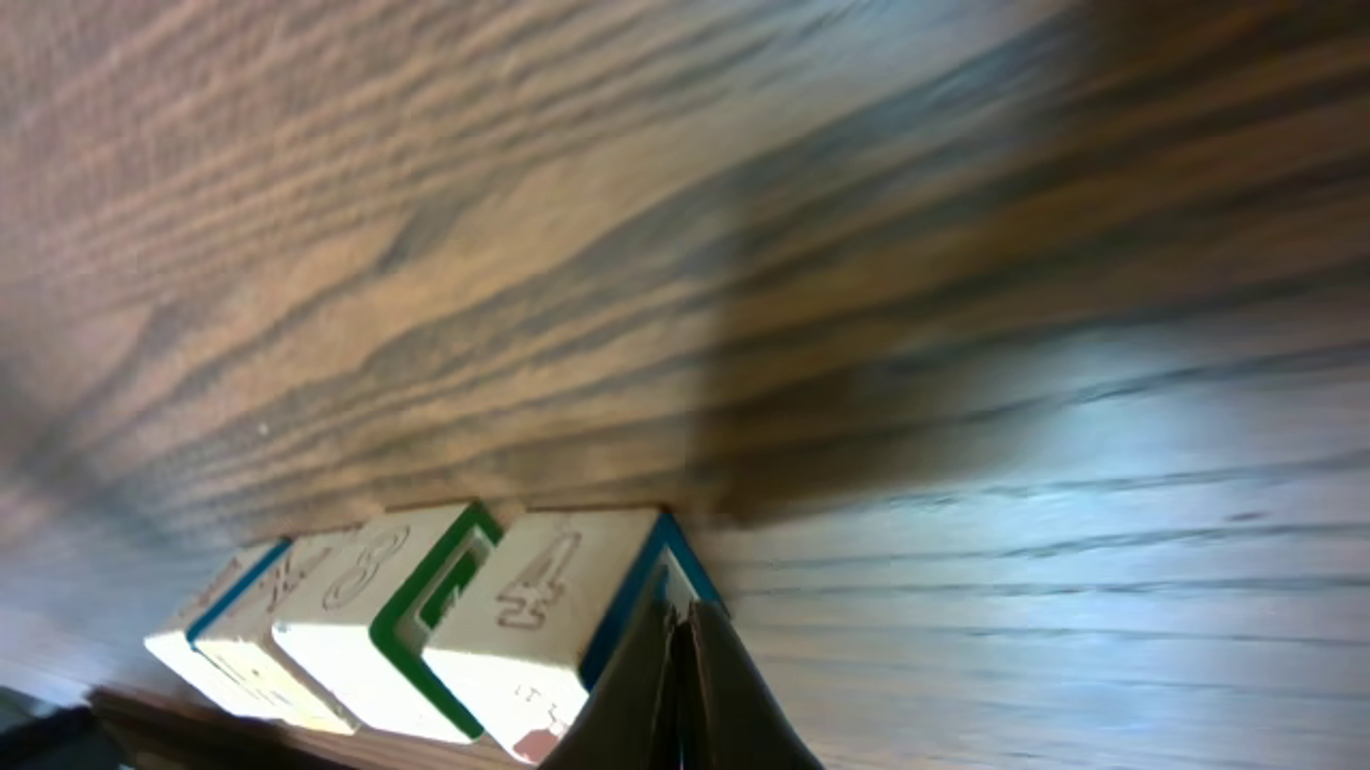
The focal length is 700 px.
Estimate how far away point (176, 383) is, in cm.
14.4
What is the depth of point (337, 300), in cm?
10.7
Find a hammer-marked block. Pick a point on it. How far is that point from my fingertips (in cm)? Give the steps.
Where the fingertips would meet: at (677, 637), depth ≈ 9.5 cm
Hammer-marked block: at (358, 617), depth ≈ 11.0 cm
Ahead = object depth − fingertip depth = 11.0 − 9.5 = 1.5 cm
Right of the fingertips ≈ -5.1 cm
Down from the fingertips ≈ 0.3 cm
Straight-line distance = √(ahead² + right² + down²) = √(1.5² + (-5.1)² + 0.3²) = 5.3 cm
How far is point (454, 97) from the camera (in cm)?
7.8
